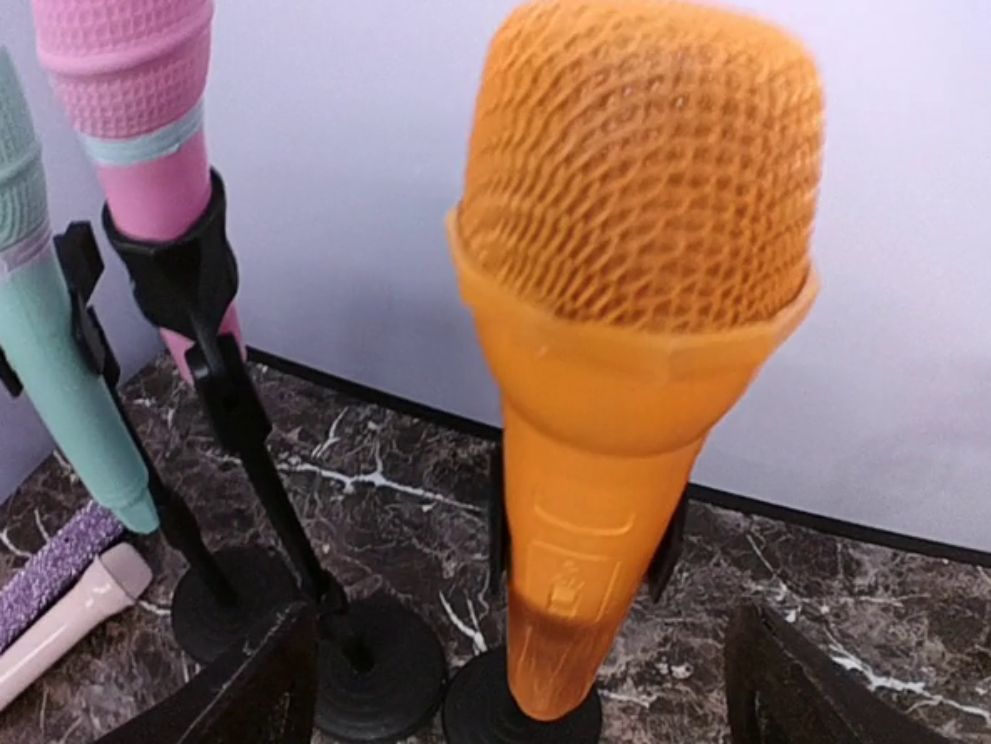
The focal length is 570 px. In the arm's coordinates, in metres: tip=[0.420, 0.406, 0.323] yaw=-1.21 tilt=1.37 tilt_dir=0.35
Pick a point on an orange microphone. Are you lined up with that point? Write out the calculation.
Orange microphone: at (629, 226)
Where the gripper would land if lowered vertically: below the image
Error right in the image: about 0.006 m
Error up in the image: about 0.007 m
Image right, in the arm's axes = (cos(yaw), sin(yaw)) = (cos(-1.21), sin(-1.21)) = (0.353, -0.936)
Image up, in the arm's axes = (-sin(yaw), cos(yaw)) = (0.936, 0.353)
Move = error right * image right + error up * image up = 0.006 * (0.353, -0.936) + 0.007 * (0.936, 0.353) = (0.009, -0.003) m
Goal = tip + move = (0.420, 0.406) + (0.009, -0.003) = (0.429, 0.403) m
Length of the move = sqrt(0.009^2 + (-0.003)^2) = 0.009 m
Lined up (within 0.02 m)? 0.009 < 0.02, so yes
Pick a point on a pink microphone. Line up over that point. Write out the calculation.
Pink microphone: at (121, 12)
Where the gripper would land if lowered vertically: below the image
Error right in the image: about -0.086 m
Error up in the image: about 0.063 m
Image right, in the arm's axes = (cos(yaw), sin(yaw)) = (cos(-1.21), sin(-1.21)) = (0.353, -0.936)
Image up, in the arm's axes = (-sin(yaw), cos(yaw)) = (0.936, 0.353)
Move = error right * image right + error up * image up = -0.086 * (0.353, -0.936) + 0.063 * (0.936, 0.353) = (0.029, 0.103) m
Goal = tip + move = (0.420, 0.406) + (0.029, 0.103) = (0.449, 0.509) m
Length of the move = sqrt(0.029^2 + 0.103^2) = 0.107 m
Lined up already (within 0.02 m)? 0.107 >= 0.02, so no
